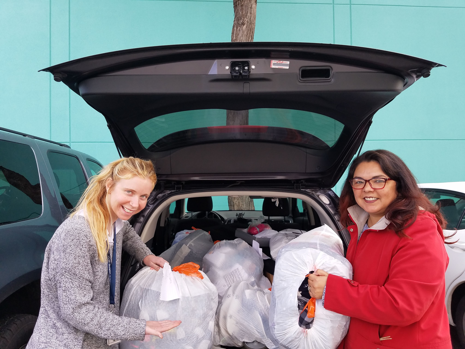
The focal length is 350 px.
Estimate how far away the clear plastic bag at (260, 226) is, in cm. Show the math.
Endpoints: (246, 231), (264, 219)
Actual size ≈ 15.6 cm
Apparent size = √((264 − 246)² + (231 − 219)²) = 22 px
Distance = focal length × actual size / apparent size = 350 × 15.6 / 22 = 248.2 cm
